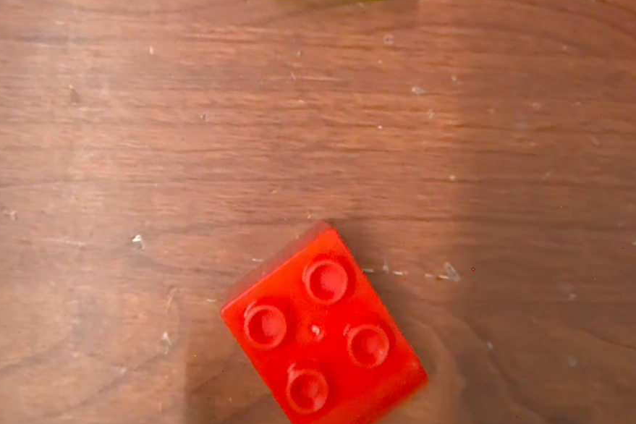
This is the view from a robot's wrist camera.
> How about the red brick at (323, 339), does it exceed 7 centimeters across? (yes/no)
no
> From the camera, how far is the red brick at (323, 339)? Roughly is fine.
11 centimeters
